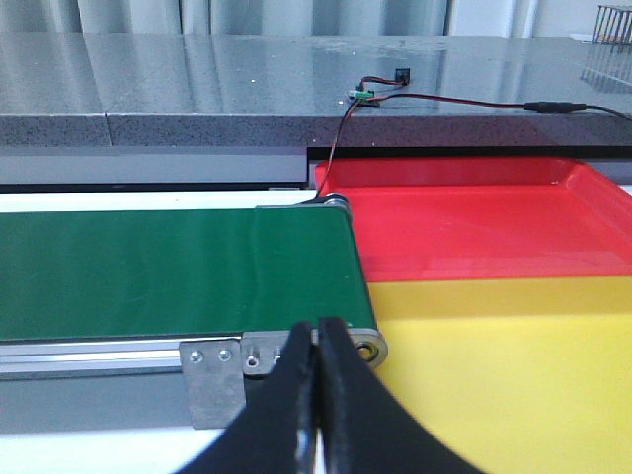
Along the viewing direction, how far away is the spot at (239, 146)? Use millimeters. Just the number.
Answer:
553
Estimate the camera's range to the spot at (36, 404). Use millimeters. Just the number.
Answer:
301
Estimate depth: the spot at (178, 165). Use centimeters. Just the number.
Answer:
57.2
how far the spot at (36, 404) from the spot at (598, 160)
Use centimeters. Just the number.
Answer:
61.4
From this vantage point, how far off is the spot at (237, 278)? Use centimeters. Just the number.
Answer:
30.9
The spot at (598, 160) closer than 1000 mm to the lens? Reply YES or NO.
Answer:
YES
